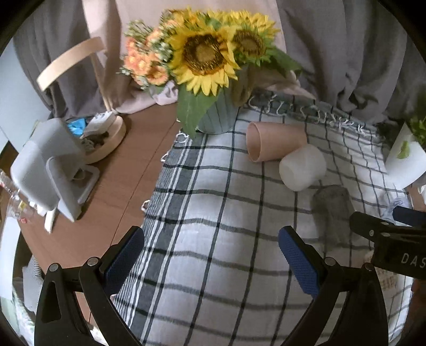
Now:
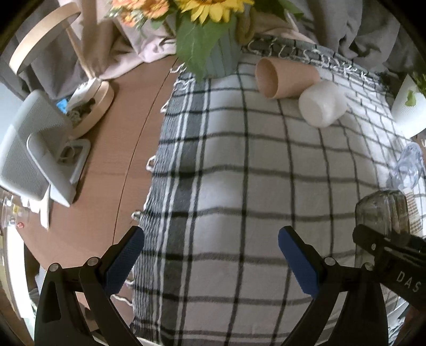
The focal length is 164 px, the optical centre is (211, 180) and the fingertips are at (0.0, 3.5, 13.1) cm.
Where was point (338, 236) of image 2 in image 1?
[294, 290]
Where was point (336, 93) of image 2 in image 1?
[315, 158]
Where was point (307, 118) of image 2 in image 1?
[285, 182]
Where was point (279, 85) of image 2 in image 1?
[262, 150]
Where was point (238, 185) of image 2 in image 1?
[209, 237]
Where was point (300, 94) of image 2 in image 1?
[281, 158]
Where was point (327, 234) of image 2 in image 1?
[283, 287]
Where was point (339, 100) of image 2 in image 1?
[320, 164]
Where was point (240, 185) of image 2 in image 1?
[211, 237]
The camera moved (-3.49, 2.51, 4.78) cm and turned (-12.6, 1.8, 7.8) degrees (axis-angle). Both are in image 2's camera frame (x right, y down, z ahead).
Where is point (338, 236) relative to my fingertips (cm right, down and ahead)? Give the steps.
Same point in image 1: (294, 290)
Lens distortion: too large to triangulate
Depth by eye ≈ 15.6 cm
Right of the camera ≈ 16.6 cm
Down from the camera ≈ 7.2 cm
From the fingertips = (right, down, depth) − fingertips = (16.6, 7.2, 15.6) − (0.0, 3.5, 13.1) = (16.6, 3.7, 2.5) cm
Between the fingers? no
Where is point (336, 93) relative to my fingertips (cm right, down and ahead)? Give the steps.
Same point in image 1: (315, 158)
Lens distortion: too large to triangulate
Depth by eye ≈ 16.3 cm
Right of the camera ≈ 18.6 cm
Down from the camera ≈ -13.0 cm
From the fingertips = (right, down, depth) − fingertips = (18.6, -13.0, 16.3) − (0.0, 3.5, 13.1) = (18.6, -16.5, 3.2) cm
Between the fingers? no
